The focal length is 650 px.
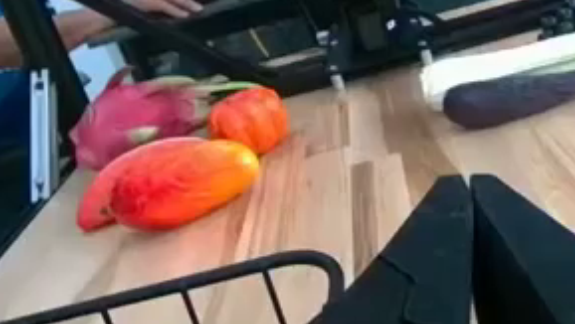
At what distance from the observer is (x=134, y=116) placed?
660 millimetres

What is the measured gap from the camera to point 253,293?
1.449ft

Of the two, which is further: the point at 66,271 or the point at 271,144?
the point at 271,144

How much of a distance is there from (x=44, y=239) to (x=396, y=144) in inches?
12.70

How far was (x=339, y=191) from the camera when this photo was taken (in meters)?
0.526

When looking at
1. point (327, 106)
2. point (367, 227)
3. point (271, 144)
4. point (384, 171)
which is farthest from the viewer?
point (327, 106)

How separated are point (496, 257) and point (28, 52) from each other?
769mm

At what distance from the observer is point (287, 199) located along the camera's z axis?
54.2 cm

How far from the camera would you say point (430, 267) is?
0.071 m

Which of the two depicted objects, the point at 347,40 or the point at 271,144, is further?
the point at 347,40

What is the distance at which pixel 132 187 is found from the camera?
1.836ft

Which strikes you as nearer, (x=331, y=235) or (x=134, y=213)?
(x=331, y=235)

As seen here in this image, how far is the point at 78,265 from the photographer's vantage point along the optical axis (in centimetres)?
56.3

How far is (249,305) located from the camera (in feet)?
1.419

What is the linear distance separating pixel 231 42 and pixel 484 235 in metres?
1.086

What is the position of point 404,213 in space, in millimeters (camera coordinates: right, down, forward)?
(85, 37, 463)

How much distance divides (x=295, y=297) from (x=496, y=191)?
0.340m

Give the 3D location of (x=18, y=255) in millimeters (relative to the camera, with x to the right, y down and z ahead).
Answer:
(-224, 77, 618)

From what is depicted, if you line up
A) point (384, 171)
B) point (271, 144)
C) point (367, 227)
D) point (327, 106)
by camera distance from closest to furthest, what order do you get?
point (367, 227) → point (384, 171) → point (271, 144) → point (327, 106)

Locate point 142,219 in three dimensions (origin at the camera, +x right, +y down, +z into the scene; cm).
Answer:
(-11.1, 4.4, 55.3)

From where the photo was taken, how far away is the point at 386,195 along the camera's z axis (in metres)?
0.494

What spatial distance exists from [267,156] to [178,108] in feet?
0.344
